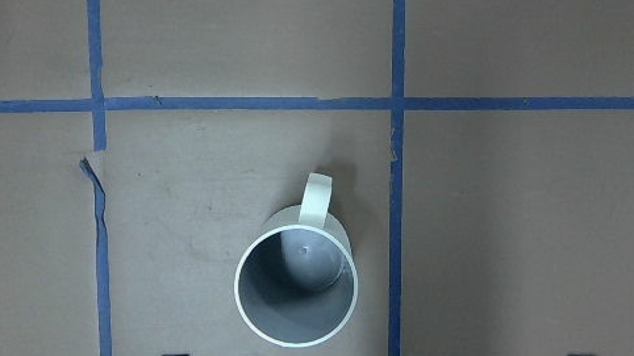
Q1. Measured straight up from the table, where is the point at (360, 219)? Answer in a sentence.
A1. Relative to the table, the height of the point at (360, 219) is 0.000 m.

